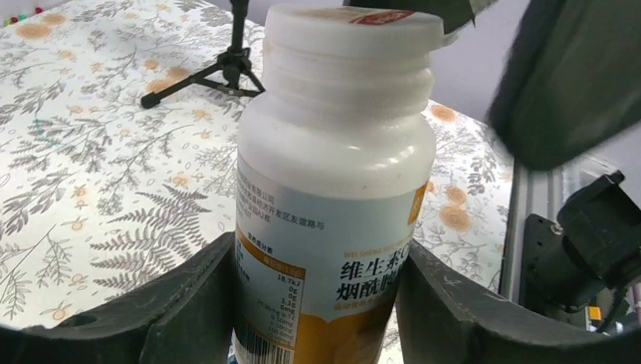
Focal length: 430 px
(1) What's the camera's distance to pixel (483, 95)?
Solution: Depth: 696 mm.
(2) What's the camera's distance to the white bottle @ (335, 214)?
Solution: Depth: 93 mm.
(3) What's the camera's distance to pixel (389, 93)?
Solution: Depth: 86 mm.
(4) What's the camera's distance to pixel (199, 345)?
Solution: Depth: 96 mm.
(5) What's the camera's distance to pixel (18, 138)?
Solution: Depth: 451 mm.
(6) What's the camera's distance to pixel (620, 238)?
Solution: Depth: 360 mm.
